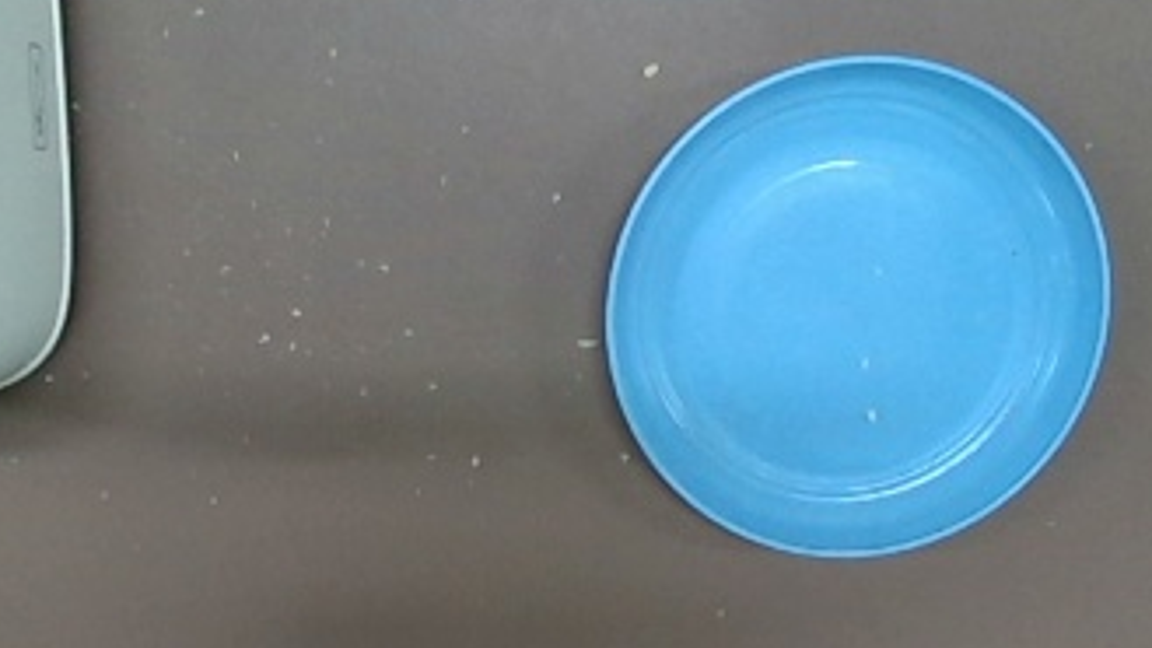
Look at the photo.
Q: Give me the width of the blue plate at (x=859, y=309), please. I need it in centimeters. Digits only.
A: 19.6
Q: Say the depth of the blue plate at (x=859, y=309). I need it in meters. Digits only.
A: 0.550
